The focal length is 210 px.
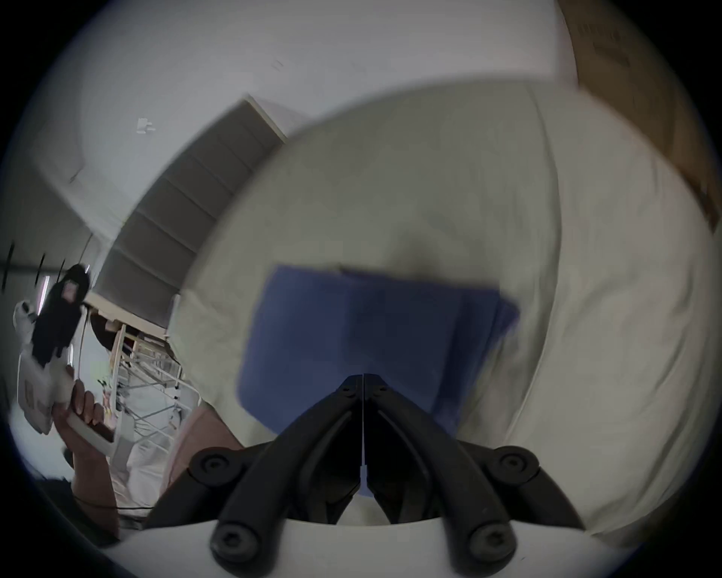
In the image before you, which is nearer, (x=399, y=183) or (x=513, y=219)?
(x=513, y=219)

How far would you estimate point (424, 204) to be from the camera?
22.2 cm

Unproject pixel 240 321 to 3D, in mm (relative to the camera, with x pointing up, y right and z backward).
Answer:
(-52, -196, -309)

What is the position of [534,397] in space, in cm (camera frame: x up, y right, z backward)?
(-7.5, 12.0, -10.2)

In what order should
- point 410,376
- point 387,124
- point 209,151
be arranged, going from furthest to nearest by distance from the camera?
1. point 209,151
2. point 387,124
3. point 410,376

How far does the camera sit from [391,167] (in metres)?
0.283

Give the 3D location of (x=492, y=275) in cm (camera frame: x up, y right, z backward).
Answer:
(1.1, 10.8, -15.5)

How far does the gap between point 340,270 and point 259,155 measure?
3.304 feet

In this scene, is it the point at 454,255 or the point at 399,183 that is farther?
the point at 399,183

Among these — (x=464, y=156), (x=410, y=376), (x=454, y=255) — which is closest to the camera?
(x=410, y=376)

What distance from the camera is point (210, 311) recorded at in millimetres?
388

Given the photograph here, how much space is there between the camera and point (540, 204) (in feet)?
0.498

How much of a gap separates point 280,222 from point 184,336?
39.7cm

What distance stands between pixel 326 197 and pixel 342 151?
6.02 inches

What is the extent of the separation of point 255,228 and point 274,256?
15.6 cm

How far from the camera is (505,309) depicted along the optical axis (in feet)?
0.454

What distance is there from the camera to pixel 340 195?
30.8cm

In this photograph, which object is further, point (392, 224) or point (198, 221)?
point (198, 221)

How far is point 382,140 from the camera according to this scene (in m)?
0.338

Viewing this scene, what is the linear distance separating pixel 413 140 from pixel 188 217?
84.3 cm

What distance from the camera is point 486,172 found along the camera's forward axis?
19.9 cm

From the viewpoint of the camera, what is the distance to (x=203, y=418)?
23.3 centimetres

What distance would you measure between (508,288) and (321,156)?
0.468m
